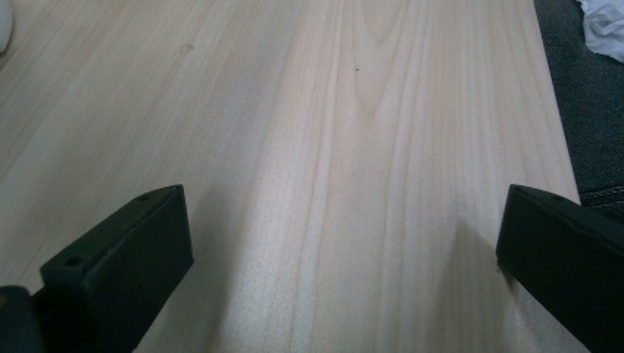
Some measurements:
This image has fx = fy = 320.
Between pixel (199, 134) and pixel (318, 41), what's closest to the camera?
pixel (199, 134)
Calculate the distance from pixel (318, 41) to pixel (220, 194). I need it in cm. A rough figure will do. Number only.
8
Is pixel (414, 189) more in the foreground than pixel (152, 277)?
No
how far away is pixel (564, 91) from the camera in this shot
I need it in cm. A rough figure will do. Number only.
20
